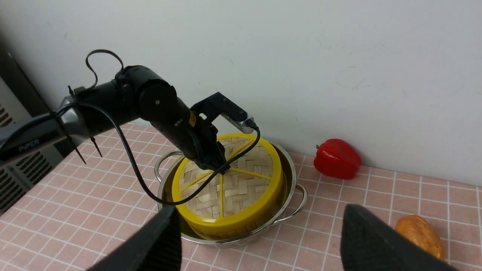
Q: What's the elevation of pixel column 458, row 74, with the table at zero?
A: 9.1 inches
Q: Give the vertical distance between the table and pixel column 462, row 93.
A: 7.8 inches
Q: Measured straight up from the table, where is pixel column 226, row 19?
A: 12.7 inches
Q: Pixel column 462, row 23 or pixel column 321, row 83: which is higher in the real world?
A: pixel column 462, row 23
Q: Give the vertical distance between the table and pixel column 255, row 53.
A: 10.0 inches
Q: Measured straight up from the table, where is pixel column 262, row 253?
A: 0.0 inches
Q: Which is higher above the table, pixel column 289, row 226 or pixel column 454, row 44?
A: pixel column 454, row 44
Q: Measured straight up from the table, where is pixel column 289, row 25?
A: 12.2 inches
